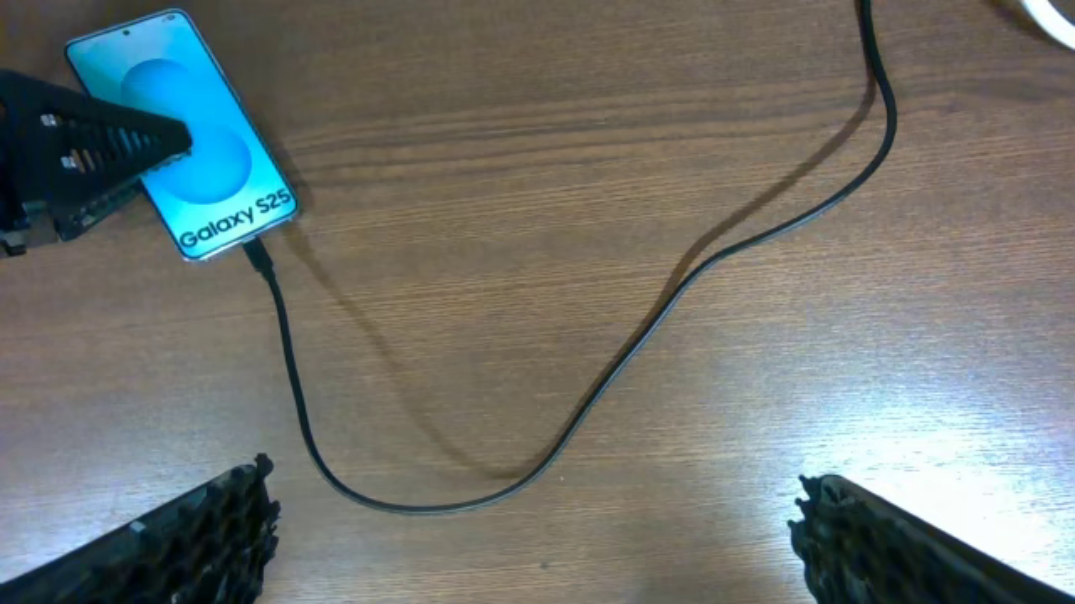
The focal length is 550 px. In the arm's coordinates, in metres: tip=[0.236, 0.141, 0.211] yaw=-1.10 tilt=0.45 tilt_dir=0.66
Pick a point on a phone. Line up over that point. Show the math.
Phone: pixel (143, 64)
Spot straight below the gripper: (569, 366)
Offset right in the image ≈ -0.245 m
Offset up in the image ≈ 0.173 m
Image right, in the arm's axes = (cos(yaw), sin(yaw)) = (cos(-1.10), sin(-1.10)) = (0.454, -0.891)
Image up, in the arm's axes = (-sin(yaw), cos(yaw)) = (0.891, 0.454)
Move = offset right · image right + offset up · image up = -0.245 · (0.454, -0.891) + 0.173 · (0.891, 0.454) = (0.043, 0.297) m
New position = tip + move = (0.236, 0.141) + (0.043, 0.297) = (0.279, 0.438) m
Distance to move = √(0.043² + 0.297²) = 0.300 m
Lined up before the move (within 0.02 m)? 0.300 ≥ 0.02, so no
